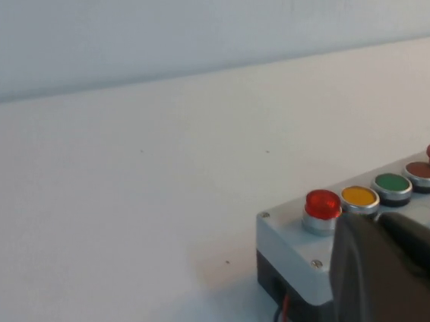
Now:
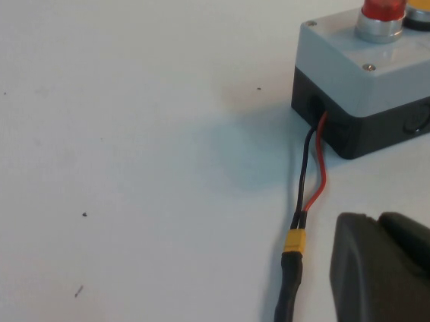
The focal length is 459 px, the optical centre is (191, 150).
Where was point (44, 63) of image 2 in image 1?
[26, 245]
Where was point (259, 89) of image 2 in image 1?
[227, 262]
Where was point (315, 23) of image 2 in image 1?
[268, 215]
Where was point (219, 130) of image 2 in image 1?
[193, 312]
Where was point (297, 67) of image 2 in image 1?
[258, 250]
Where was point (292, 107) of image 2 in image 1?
[258, 282]
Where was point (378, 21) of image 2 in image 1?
[320, 219]
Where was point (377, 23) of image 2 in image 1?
[319, 220]
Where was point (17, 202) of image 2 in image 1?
out of view
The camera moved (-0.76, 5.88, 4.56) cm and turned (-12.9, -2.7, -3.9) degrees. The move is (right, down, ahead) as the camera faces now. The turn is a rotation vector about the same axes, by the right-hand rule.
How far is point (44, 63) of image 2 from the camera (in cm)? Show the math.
Match in image 1: (26, 245)
Lens distortion: small
With the camera's turn undone = (26, 245) rotated by (12.9, 2.7, 3.9) degrees = (50, 129)
Disparity in y = 129 - 63 = 66 px
Pixels from centre = 129 - 150 = -21 px
Depth = (focal length * move down - pixels from centre * move ahead) / disparity = (459 * 5.88 - (-21) * 4.56) / 66 = (2698.92 - (-95.76)) / 66 = 2794.68 / 66 = 42.3 cm
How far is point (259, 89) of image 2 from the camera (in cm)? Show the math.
Match in image 1: (227, 262)
Lens distortion: small
With the camera's turn undone = (227, 262) rotated by (12.9, 2.7, 3.9) degrees = (244, 160)
Disparity in y = 160 - 89 = 71 px
Pixels from centre = 160 - 150 = 10 px
Depth = (focal length * move down - pixels from centre * move ahead) / disparity = (459 * 5.88 - 10 * 4.56) / 71 = (2698.92 - 45.6) / 71 = 2653.32 / 71 = 37.4 cm
